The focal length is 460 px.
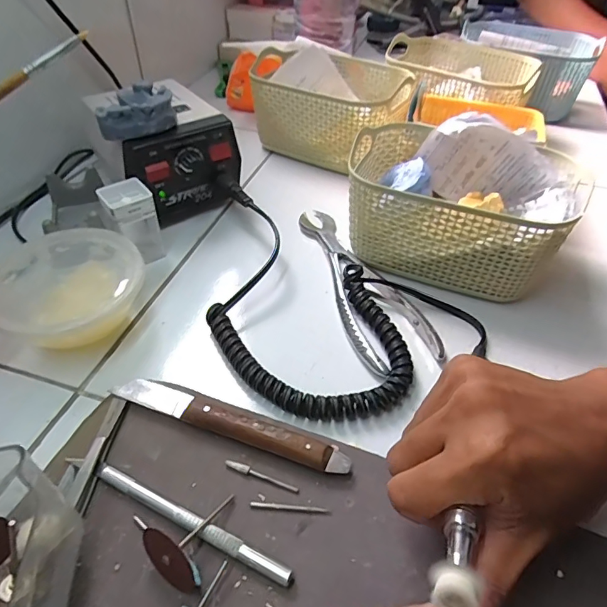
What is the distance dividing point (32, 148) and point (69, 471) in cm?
39.4

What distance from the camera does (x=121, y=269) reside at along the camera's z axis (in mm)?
328

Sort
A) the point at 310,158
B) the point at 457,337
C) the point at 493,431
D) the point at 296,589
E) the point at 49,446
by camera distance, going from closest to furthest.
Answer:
the point at 493,431
the point at 296,589
the point at 49,446
the point at 457,337
the point at 310,158

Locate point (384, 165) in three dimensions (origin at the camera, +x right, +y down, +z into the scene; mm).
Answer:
(75, -127, 423)

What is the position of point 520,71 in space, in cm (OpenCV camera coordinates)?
(26.2, -28.1, 55.4)

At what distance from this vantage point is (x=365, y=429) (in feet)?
0.928

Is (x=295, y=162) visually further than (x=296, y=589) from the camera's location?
Yes

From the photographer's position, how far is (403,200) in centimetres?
32.4

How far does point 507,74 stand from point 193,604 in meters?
0.629

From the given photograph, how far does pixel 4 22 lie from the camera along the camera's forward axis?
0.424 m

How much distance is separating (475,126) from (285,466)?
29.2cm

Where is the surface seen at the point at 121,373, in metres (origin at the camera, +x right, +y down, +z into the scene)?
(-0.124, 0.048, 0.311)

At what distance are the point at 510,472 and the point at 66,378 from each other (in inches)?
10.70

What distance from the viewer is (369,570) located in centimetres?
22.4

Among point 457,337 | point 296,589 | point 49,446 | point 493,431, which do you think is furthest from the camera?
point 457,337

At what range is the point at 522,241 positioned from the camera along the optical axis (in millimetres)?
309

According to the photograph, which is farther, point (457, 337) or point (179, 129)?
point (179, 129)

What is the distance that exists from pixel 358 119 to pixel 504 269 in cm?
21.2

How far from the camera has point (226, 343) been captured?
316mm

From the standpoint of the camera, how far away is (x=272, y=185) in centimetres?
47.8

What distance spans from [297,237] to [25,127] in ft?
1.072

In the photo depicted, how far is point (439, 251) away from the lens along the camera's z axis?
341 millimetres

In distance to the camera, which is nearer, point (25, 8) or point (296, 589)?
point (296, 589)
